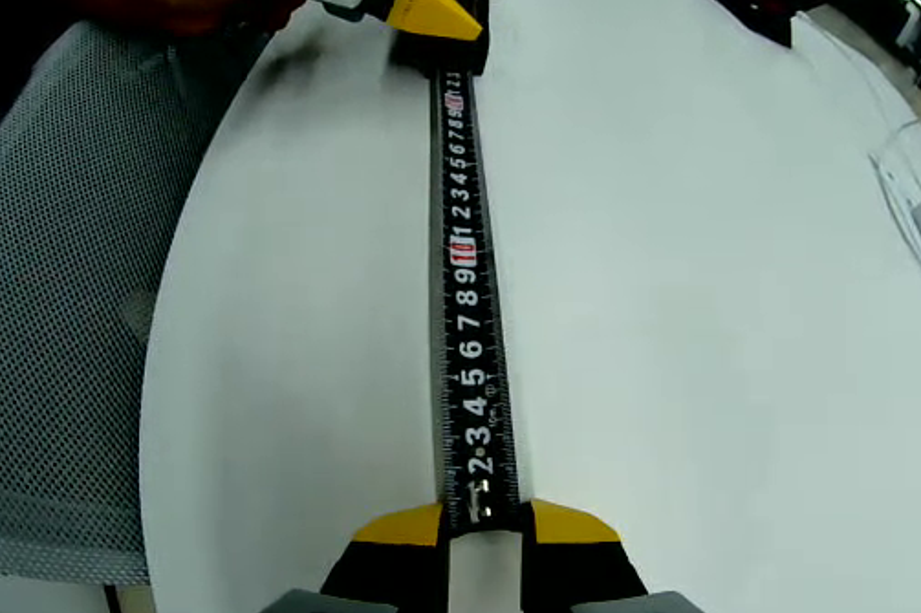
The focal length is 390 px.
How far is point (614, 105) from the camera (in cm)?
19.3
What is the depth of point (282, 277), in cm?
15.8
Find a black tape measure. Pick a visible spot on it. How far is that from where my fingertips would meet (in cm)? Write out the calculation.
Where the fingertips would meet: pixel (498, 487), depth ≈ 12.5 cm
Black tape measure: pixel (478, 469), depth ≈ 11.0 cm
Forward = object depth - fingertip depth = 11.0 - 12.5 = -1.5 cm
Right of the fingertips ≈ -0.7 cm
Down from the fingertips ≈ -1.4 cm
Straight-line distance = √(forward² + right² + down²) = √((-1.5)² + (-0.7)² + (-1.4)²) = 2.2 cm
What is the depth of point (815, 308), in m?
0.149
